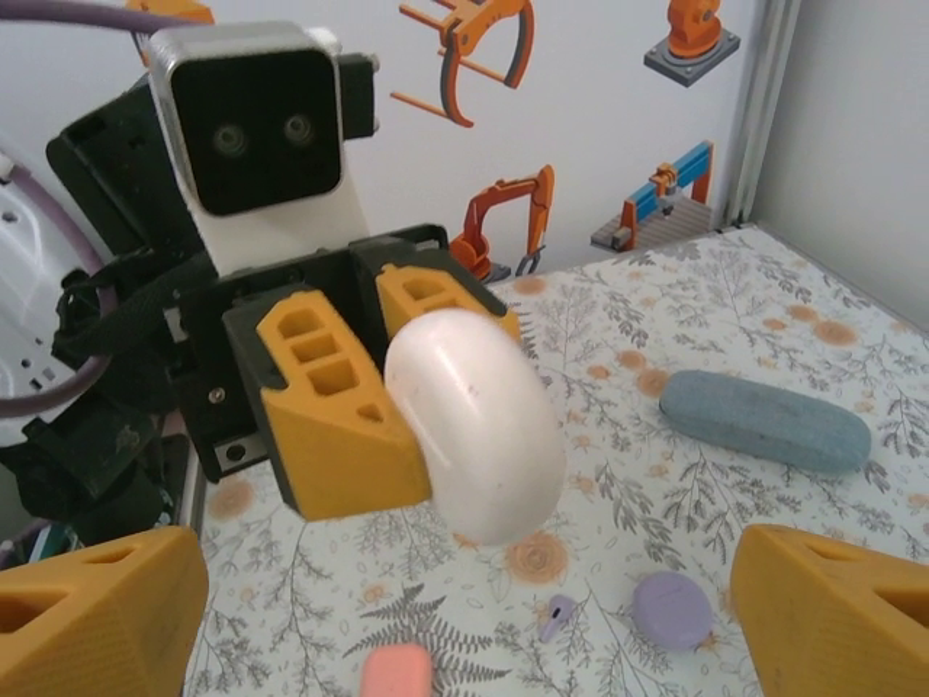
Look at the lilac case at 671,612. Is the white case at 472,427 closer to the camera than that, or farther? Answer: Closer.
in the photo, does the lilac earbud have to go down or up to get to the white case at 472,427? Answer: Up.
The white case at 472,427 is the goal; which way does the lilac earbud move relative to the camera: farther or closer? Answer: Closer.
Left or right: which way does the white case at 472,427 travel to reach the lilac case at 671,612 in this shot? Answer: Right.
